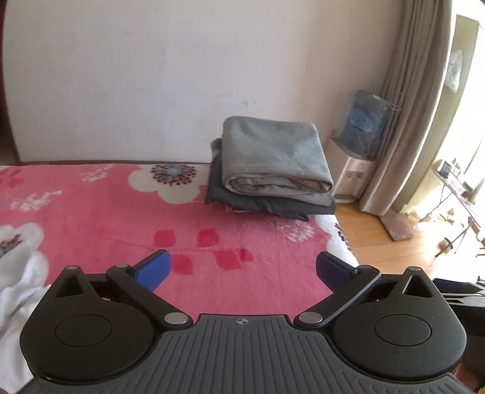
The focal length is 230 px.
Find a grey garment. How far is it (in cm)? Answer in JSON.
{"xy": [268, 158], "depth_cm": 35.4}
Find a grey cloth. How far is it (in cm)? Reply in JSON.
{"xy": [288, 208], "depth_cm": 36.9}
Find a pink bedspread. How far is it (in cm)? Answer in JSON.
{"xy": [93, 216], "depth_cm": 32.3}
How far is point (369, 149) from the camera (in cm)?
117.5
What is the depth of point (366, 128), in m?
1.11
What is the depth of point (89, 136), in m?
1.08
